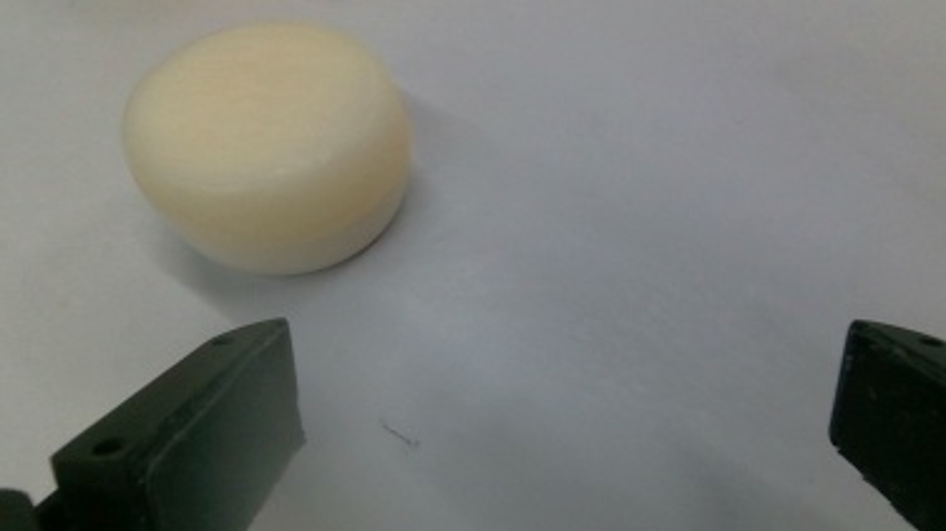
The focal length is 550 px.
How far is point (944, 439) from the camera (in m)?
0.069
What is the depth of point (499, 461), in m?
0.124
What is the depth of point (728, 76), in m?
0.187
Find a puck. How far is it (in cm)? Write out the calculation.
Position in the image: (267, 142)
Edge pixels: (124, 148), (411, 148)
Span in pixels = 411 - 124 = 287 px
Actual span ≈ 6.4 cm
Distance = focal length × actual span / span in pixels = 550 × 6.4 / 287 = 12.3 cm
